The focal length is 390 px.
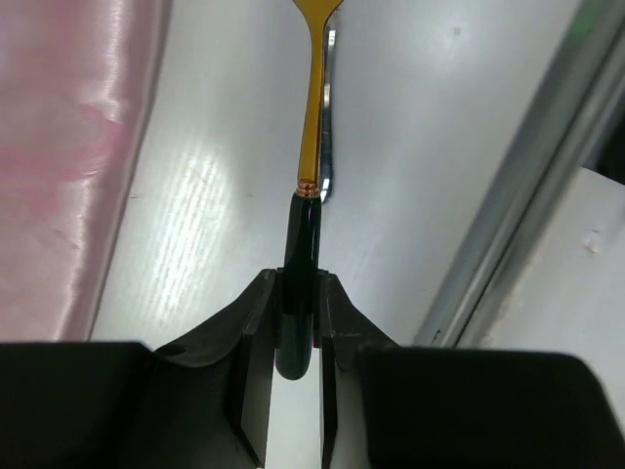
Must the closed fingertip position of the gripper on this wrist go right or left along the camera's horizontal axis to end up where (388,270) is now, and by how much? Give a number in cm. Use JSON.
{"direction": "right", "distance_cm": 5.4}

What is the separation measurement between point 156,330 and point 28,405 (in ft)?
0.71

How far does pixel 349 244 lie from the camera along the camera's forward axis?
0.23m

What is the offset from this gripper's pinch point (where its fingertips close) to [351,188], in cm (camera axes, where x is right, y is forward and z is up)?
(2.8, 7.3, 4.6)

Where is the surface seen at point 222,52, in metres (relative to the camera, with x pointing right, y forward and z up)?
(-0.045, 0.189, 0.092)

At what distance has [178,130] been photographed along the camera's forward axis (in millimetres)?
197

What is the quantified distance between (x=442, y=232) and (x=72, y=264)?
211mm

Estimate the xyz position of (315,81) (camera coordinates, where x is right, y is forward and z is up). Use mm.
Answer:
(1, 121, 49)

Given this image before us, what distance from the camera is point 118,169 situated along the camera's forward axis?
0.19 meters

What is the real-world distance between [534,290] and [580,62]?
5.62 inches

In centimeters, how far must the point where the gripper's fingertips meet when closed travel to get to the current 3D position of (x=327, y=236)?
8.4

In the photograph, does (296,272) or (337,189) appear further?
(337,189)

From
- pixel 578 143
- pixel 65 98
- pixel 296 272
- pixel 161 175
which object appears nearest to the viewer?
pixel 296 272

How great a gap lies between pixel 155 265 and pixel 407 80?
17.4 cm

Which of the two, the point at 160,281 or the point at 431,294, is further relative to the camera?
the point at 431,294

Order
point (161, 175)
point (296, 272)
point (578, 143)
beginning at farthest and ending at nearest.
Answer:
point (578, 143)
point (161, 175)
point (296, 272)

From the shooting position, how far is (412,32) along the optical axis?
7.87 inches

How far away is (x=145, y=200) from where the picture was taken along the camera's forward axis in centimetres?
20.6

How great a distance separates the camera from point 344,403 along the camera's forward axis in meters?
0.03

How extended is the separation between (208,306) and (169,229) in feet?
0.17

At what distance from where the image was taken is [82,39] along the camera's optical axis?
0.17 m

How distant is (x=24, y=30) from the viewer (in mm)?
168

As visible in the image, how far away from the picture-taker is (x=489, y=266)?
25.6 cm

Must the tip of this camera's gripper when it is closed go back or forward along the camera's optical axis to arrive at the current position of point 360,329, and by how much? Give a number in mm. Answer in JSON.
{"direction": "back", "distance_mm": 60}

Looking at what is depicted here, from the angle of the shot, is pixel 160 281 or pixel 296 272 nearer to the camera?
pixel 296 272

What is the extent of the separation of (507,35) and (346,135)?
104 mm

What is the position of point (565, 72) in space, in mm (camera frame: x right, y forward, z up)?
(147, 220, 96)
